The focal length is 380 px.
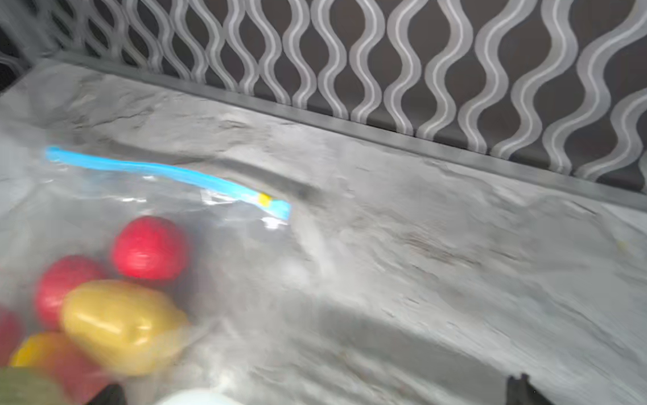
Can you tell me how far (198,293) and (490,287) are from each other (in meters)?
0.257

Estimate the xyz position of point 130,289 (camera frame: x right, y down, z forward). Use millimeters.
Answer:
(-152, 63, 301)

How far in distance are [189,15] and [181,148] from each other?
15.8 centimetres

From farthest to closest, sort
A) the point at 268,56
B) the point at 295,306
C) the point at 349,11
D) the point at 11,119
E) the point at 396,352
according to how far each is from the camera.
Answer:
1. the point at 11,119
2. the point at 268,56
3. the point at 349,11
4. the point at 295,306
5. the point at 396,352

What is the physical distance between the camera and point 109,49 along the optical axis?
1.925 ft

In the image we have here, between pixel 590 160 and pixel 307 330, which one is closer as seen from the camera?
pixel 307 330

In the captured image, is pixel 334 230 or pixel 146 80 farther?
pixel 146 80

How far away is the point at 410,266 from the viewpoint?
344 mm

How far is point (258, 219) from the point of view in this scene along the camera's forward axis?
390 millimetres

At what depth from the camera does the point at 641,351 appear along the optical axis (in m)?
0.290

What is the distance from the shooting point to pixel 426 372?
298mm

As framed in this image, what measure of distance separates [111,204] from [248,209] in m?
0.159

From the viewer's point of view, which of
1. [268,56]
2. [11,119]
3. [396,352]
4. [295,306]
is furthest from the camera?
[11,119]

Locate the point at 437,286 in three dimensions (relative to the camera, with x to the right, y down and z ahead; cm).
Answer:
(9.7, 6.7, 33.2)

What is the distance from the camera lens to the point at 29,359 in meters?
0.279

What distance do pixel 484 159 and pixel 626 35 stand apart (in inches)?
6.10

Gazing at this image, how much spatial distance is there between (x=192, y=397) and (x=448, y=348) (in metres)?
0.195

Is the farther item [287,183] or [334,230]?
[287,183]

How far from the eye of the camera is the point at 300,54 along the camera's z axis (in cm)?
43.7

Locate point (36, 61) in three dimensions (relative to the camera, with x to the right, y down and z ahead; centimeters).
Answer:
(-49.2, -22.6, 63.8)

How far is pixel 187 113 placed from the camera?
48.5 cm

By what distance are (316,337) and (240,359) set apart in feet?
0.212

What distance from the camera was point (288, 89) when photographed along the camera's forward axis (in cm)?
48.5
